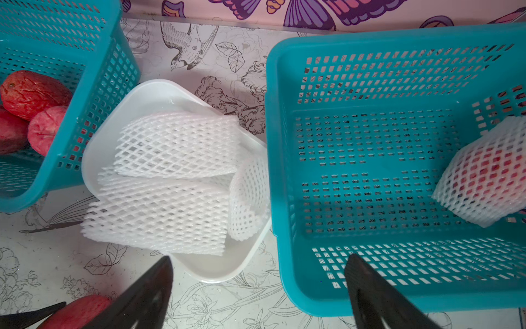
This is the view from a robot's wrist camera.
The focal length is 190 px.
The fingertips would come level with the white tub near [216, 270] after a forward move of 7.1cm.
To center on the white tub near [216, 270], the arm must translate left.
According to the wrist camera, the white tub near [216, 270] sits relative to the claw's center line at 10.6cm down.
